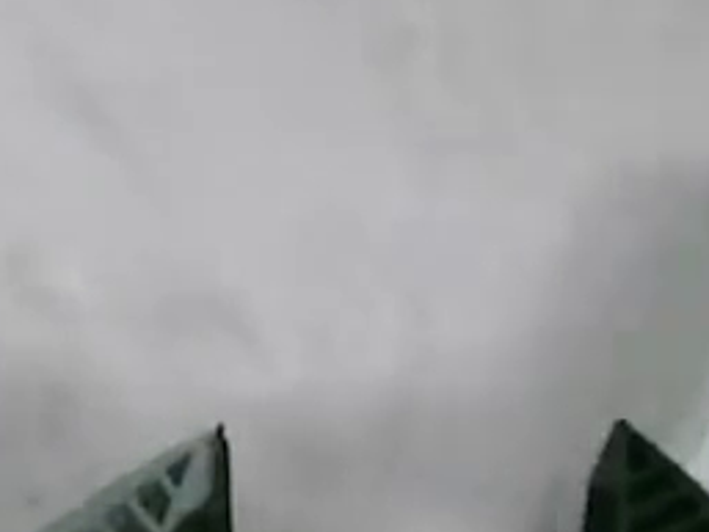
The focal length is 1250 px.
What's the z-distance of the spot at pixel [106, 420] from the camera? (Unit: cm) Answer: around 14.1 cm
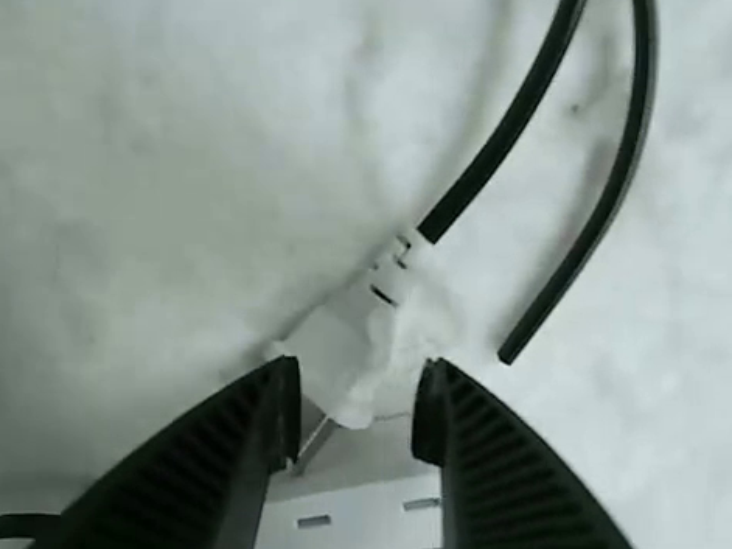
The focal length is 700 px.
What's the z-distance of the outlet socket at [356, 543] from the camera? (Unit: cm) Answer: around 15.0 cm
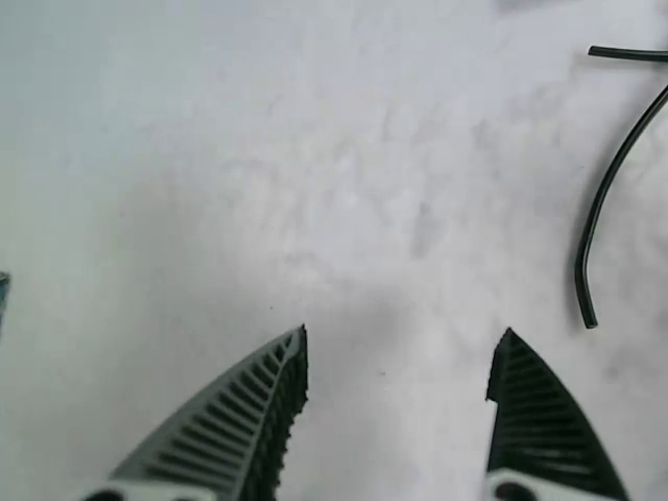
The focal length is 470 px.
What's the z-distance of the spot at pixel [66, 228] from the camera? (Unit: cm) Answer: around 18.4 cm
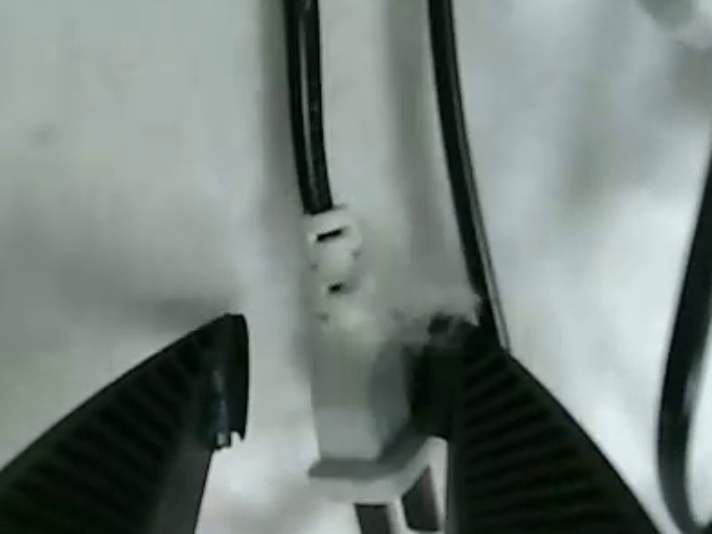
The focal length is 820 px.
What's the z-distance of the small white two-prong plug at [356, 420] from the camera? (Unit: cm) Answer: around 11.6 cm
